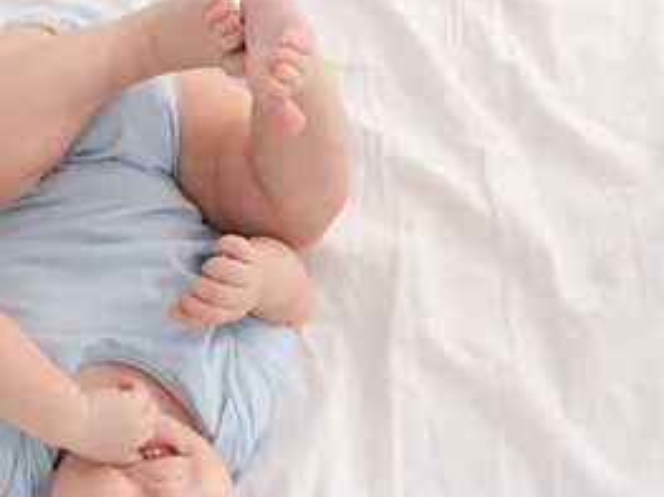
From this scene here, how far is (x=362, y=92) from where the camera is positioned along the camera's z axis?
3.65 ft

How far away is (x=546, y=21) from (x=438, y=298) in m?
0.26

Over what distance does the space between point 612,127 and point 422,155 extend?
5.6 inches

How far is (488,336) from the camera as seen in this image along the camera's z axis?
3.26 ft

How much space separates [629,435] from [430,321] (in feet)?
0.50

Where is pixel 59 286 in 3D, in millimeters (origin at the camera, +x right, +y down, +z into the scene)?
(-187, 26, 966)

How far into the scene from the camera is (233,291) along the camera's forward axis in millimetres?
932

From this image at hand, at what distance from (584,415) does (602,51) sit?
31 cm

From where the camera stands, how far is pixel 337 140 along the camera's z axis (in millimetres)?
976

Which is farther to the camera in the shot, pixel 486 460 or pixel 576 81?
pixel 576 81

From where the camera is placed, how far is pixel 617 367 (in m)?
0.98

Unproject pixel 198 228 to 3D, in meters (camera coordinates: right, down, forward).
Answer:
(-0.10, -0.01, 1.03)

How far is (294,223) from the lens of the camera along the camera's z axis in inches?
39.5

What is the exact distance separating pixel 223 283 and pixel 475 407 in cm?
19

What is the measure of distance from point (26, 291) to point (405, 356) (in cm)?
26

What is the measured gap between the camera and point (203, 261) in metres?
1.01

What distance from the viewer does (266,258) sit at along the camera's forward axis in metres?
0.98

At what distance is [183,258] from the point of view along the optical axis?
1.00 meters

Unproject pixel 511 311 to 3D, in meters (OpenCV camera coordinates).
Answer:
(0.12, 0.04, 1.01)
